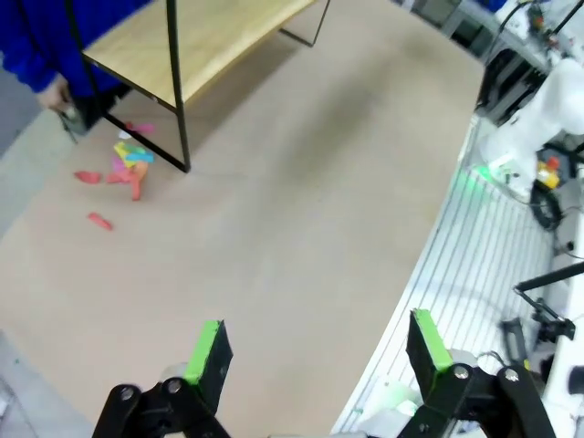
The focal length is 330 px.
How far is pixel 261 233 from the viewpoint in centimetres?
49.6

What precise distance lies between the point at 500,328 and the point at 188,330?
719 millimetres

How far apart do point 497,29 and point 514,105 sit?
1.927 feet

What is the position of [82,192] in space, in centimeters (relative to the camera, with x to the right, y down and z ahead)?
(-34.0, -5.1, 45.3)

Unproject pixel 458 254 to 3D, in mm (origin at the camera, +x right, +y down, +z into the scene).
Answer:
(391, 72, 729)

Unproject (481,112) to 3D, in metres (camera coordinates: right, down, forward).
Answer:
(1.281, -0.768, 1.951)

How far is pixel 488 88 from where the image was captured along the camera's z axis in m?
1.94

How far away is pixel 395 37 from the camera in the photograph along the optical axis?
2.431ft

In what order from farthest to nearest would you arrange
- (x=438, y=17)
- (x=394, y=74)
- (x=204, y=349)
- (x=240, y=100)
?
(x=438, y=17) > (x=394, y=74) > (x=240, y=100) > (x=204, y=349)

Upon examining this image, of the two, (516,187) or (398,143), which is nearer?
(398,143)

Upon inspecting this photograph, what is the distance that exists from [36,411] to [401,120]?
1591 mm

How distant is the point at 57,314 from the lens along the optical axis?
386 millimetres

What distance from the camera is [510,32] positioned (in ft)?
4.41

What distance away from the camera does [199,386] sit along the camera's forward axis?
0.10 m

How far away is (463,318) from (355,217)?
0.39 m

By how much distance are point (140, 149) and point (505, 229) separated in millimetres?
902

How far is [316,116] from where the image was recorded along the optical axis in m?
0.59

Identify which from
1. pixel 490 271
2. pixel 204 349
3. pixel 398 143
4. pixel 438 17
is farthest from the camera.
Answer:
pixel 438 17

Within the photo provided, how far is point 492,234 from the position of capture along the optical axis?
77.7 cm

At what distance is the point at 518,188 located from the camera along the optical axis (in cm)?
82.6

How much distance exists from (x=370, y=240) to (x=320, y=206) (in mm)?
97

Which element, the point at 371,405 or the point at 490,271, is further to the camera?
the point at 490,271
